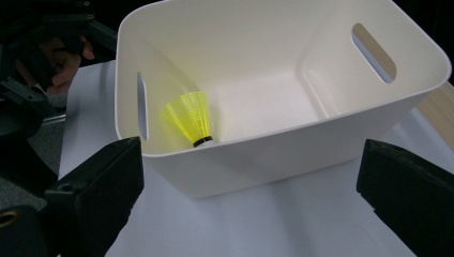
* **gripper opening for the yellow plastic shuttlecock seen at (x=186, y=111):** 4.9 centimetres
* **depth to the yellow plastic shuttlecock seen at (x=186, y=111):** 29.6 centimetres
